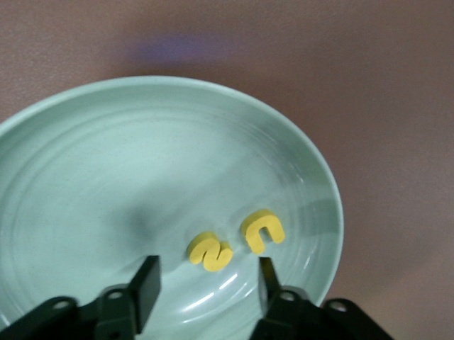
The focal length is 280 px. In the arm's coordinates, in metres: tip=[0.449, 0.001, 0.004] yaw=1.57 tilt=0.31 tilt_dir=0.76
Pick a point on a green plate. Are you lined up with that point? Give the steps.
Green plate: at (86, 177)
Going straight down, the gripper lands at: (210, 270)
Gap right in the image ≈ -0.059 m
Gap up in the image ≈ 0.064 m
Image right, in the arm's axes = (cos(yaw), sin(yaw)) = (cos(1.57), sin(1.57)) = (0.001, 1.000)
Image up, in the arm's axes = (-sin(yaw), cos(yaw)) = (-1.000, 0.001)
Move = gap right × image right + gap up × image up = -0.059 × (0.001, 1.000) + 0.064 × (-1.000, 0.001) = (-0.064, -0.059) m
Goal = tip + move = (0.449, 0.001) + (-0.064, -0.059) = (0.385, -0.058) m
Distance to move = √((-0.064)² + (-0.059)²) = 0.087 m
Lined up (within 0.02 m)? 0.087 ≥ 0.02, so no
